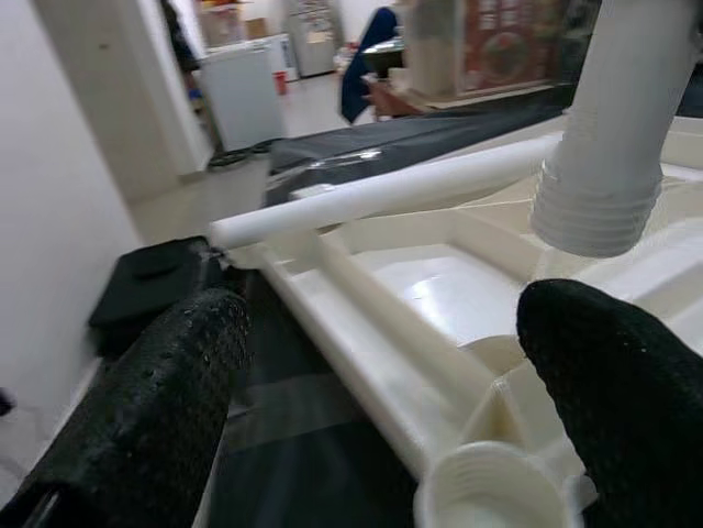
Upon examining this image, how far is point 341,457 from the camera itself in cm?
23.6

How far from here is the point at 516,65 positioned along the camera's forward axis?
877 millimetres

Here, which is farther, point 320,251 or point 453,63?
point 453,63

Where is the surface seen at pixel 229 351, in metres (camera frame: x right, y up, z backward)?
(-0.025, -0.017, -0.087)

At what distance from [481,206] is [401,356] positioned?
0.571 ft

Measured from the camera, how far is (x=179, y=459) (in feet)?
0.213

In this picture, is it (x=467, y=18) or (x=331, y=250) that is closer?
(x=331, y=250)

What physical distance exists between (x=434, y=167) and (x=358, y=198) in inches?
3.30

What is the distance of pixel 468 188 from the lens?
1.365 feet

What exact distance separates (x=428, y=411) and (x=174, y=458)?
6.61 inches

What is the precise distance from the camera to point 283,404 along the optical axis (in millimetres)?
277

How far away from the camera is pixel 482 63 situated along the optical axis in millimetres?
872

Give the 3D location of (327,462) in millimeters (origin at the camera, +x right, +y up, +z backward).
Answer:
(-15, -106, -235)

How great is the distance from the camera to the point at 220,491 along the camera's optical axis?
0.235 m

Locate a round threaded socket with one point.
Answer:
(483,495)

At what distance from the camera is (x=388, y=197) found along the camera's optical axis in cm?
38.0

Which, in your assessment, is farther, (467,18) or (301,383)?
(467,18)
